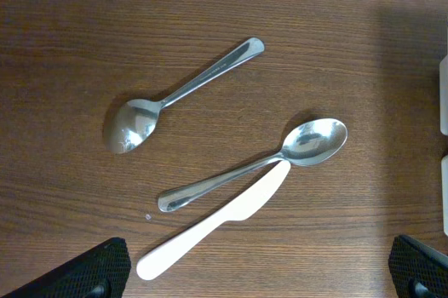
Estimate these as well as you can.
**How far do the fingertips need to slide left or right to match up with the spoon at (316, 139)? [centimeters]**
Right 5.5 cm.

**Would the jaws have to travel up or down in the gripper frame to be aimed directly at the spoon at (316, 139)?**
Down.

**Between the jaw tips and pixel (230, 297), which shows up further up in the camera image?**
The jaw tips.

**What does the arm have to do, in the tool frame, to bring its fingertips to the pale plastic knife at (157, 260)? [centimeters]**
Left 9.9 cm / down 13.5 cm / forward 12.0 cm.

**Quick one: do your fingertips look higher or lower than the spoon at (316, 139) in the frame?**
Lower.

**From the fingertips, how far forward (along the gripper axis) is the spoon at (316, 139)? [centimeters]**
18.6 cm.

